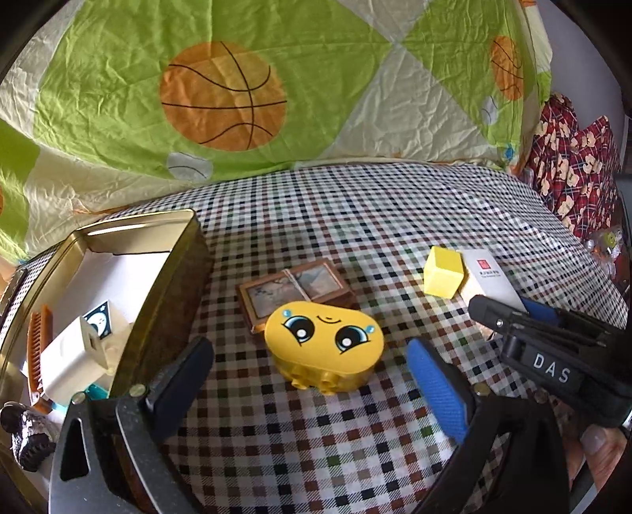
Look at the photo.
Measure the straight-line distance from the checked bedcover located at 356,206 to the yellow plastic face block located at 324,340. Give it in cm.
about 19.0 cm
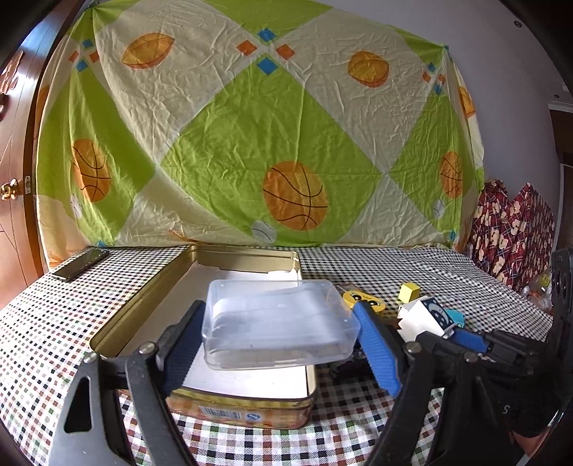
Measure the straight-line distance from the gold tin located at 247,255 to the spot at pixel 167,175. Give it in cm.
about 26.4 cm
